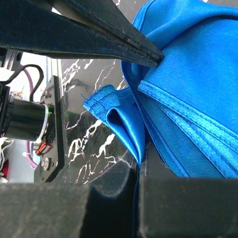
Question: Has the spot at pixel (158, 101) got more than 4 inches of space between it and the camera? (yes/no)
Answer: yes

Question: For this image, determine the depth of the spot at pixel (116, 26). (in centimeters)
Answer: 11.6 centimeters

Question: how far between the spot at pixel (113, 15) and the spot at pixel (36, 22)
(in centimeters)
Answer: 4.0 centimeters

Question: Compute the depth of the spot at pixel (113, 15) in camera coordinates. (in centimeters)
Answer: 11.4 centimeters

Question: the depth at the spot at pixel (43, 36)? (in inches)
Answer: 3.8 inches

